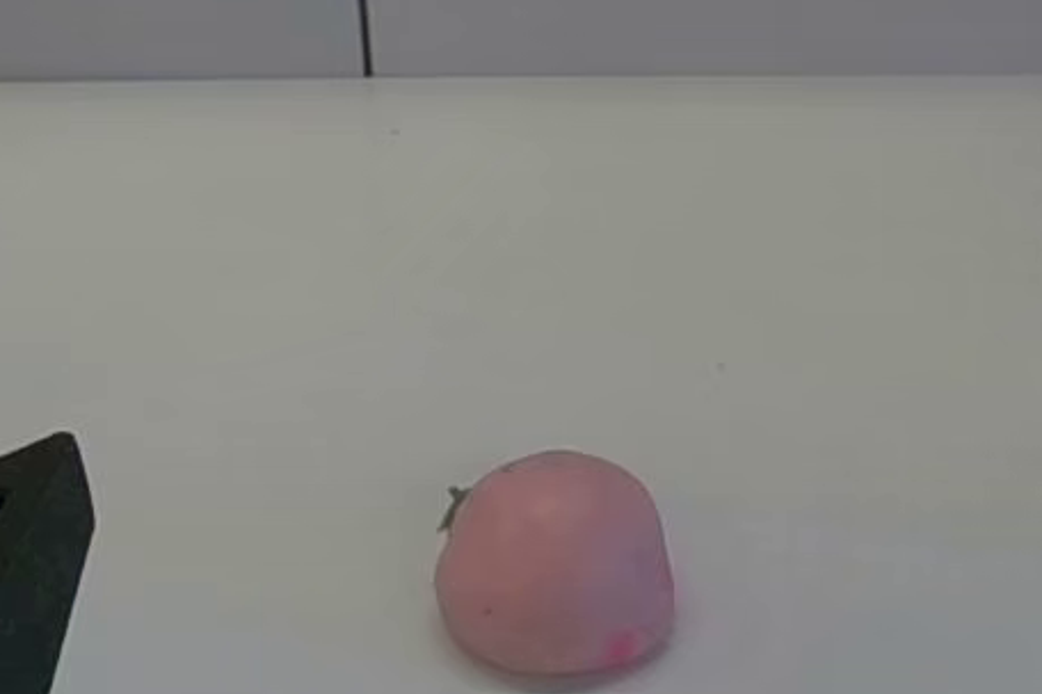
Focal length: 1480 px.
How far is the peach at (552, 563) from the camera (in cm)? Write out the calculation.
True size: about 5.6 cm
Endpoints: (437, 563), (668, 563)
Size in the image = 668 - 437 = 231 px
Depth = focal length * true size / size in the image = 1480 * 5.6 / 231 = 35.9 cm
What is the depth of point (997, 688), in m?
0.36
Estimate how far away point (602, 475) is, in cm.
35.7
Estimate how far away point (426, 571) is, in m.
0.40
